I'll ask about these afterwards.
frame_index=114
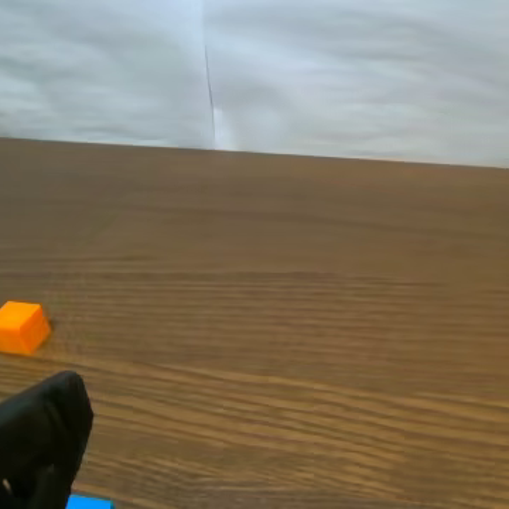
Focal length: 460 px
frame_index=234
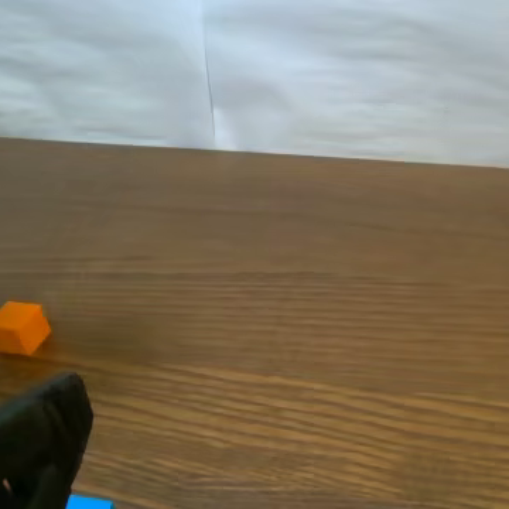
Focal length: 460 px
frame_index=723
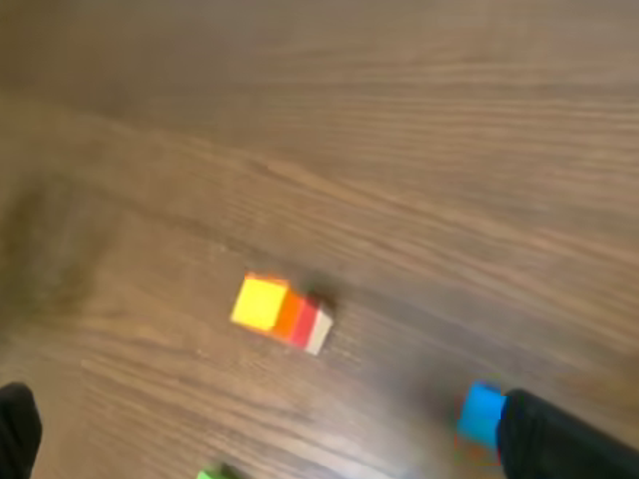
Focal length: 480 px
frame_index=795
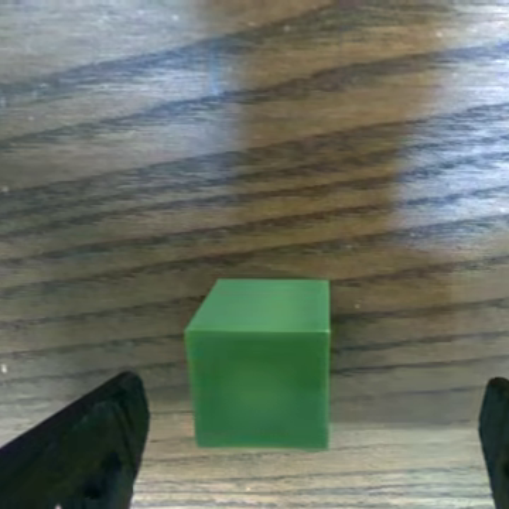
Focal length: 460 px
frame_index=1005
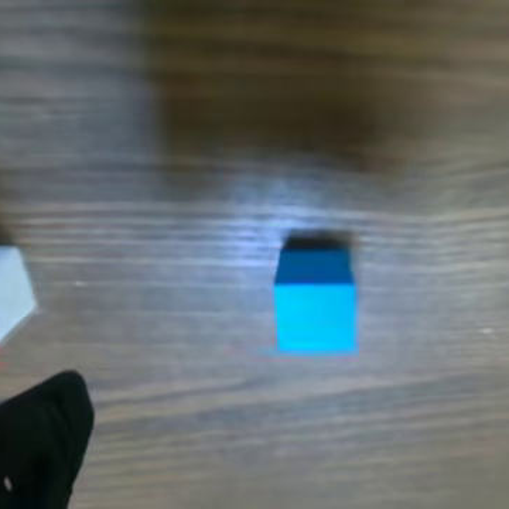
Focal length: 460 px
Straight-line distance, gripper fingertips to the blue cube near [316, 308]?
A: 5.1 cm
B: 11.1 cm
A
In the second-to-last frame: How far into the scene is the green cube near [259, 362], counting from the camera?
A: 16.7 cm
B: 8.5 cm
B
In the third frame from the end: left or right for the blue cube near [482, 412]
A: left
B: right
B
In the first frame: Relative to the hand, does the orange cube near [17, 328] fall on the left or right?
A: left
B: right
A
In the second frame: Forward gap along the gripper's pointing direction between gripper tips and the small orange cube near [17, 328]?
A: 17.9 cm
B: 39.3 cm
A
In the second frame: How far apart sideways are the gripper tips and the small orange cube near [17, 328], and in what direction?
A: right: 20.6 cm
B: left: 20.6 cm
B
